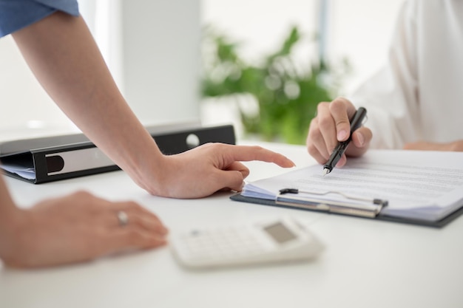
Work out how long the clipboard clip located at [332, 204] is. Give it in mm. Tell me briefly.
About 120 millimeters.
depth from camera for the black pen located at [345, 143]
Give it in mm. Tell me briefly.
Depth: 1079 millimeters.
